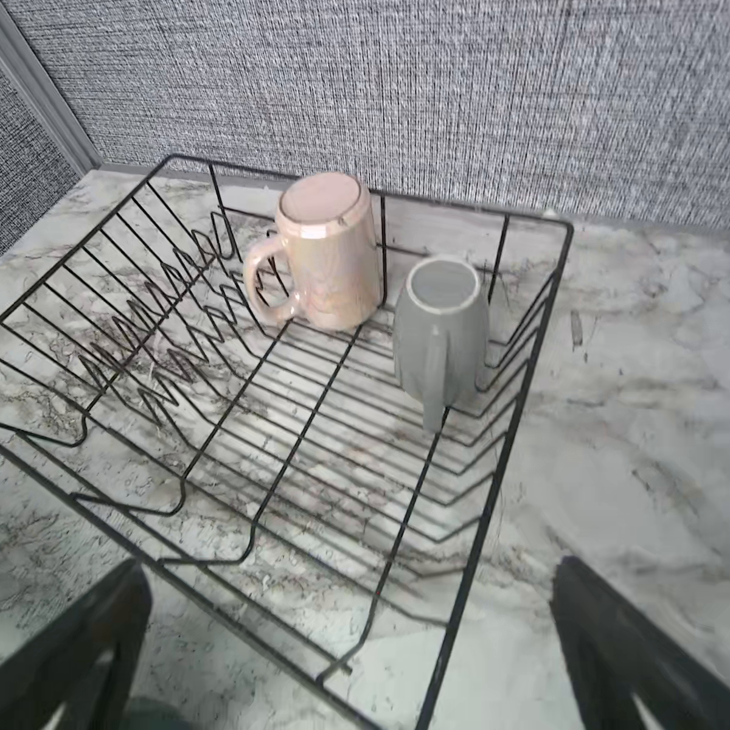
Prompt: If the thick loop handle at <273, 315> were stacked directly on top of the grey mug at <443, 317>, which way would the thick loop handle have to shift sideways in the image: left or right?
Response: Right.

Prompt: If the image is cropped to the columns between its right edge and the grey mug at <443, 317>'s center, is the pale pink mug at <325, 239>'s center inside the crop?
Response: No.

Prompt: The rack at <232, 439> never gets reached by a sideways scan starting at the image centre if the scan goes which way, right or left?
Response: Right.

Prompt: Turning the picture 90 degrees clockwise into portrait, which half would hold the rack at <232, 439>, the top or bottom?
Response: Top.

